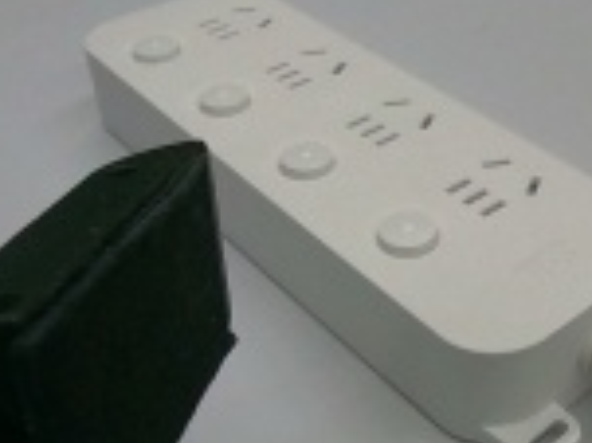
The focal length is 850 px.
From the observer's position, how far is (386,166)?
22.8cm

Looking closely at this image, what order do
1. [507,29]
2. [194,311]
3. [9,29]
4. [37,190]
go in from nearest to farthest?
[194,311] < [37,190] < [507,29] < [9,29]

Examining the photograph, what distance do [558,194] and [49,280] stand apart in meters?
0.158

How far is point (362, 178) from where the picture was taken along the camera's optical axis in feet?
0.737

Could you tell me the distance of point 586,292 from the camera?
181 millimetres

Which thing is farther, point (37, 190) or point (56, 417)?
point (37, 190)

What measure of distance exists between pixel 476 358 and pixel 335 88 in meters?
0.115

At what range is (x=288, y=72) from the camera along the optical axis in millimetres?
274

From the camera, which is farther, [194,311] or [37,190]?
[37,190]

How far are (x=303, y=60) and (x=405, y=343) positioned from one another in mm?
119

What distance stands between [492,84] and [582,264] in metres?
0.145

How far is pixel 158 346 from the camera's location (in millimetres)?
91

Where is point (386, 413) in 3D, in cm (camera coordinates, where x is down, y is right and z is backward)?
(4.6, 2.2, -20.3)

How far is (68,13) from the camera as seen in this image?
40.0cm

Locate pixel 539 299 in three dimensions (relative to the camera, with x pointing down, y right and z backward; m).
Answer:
(0.017, 0.053, -0.182)

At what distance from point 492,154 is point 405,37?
0.140 meters

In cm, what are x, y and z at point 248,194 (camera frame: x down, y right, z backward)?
(-0.7, -1.1, -23.3)

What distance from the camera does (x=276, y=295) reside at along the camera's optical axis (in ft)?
0.792

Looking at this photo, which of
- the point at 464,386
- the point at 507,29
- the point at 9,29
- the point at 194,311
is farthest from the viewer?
the point at 9,29

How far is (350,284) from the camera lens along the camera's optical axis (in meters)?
0.204

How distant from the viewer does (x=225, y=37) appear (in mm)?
297

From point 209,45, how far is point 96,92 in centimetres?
4.5
